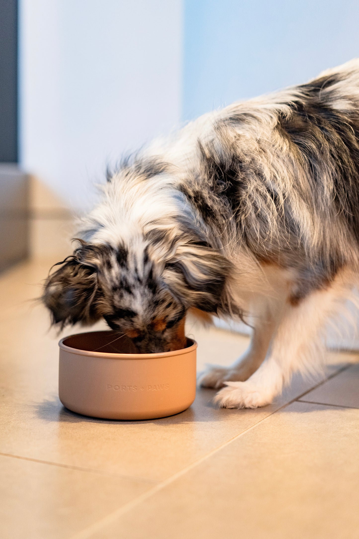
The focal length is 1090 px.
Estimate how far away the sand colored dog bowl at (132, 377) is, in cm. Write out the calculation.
Endpoints: (58, 374), (195, 377)
Real size: about 15.8 cm
Apparent size = sqrt((195 - 58)^2 + (377 - 374)^2) = 137 px
Distance = focal length * real size / apparent size = 1090 * 15.8 / 137 = 125.7 cm
